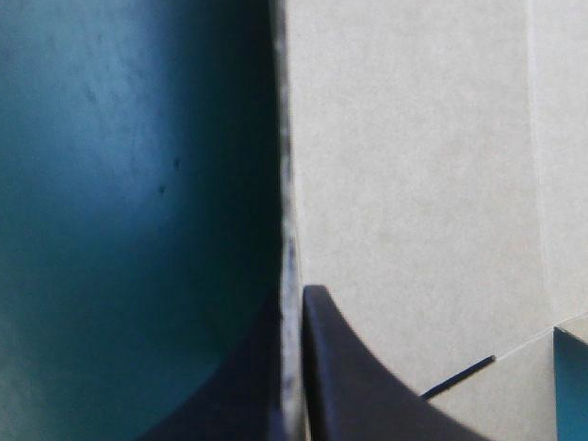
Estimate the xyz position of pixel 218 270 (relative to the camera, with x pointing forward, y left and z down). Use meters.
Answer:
(0.222, 0.036, 0.024)

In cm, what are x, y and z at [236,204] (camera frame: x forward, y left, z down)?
(22.3, 2.7, -0.8)

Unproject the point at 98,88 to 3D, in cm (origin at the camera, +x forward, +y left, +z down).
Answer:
(20.2, 8.5, -5.8)

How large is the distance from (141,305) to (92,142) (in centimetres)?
7.5

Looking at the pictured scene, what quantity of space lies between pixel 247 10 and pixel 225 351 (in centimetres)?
16.3

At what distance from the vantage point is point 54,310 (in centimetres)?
20.1

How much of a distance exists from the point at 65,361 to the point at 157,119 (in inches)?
4.41

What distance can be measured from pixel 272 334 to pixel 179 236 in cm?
13.4

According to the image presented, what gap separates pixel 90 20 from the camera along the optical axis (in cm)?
19.9

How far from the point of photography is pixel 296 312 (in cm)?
10.5

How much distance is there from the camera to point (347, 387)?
74 millimetres

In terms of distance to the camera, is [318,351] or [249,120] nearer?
[318,351]

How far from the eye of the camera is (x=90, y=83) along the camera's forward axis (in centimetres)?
20.1

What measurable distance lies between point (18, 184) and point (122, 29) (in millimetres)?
80

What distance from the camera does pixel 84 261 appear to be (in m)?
0.204

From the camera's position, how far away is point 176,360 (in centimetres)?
21.6

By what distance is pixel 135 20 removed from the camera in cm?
20.5

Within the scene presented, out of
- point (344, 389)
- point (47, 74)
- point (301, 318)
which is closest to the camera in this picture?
point (344, 389)

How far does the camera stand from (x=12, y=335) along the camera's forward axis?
197 mm

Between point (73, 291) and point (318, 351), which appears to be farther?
point (73, 291)

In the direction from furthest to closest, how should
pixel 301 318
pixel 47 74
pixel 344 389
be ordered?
pixel 47 74
pixel 301 318
pixel 344 389

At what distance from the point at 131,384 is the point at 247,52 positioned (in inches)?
6.38

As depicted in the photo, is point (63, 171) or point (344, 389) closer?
point (344, 389)
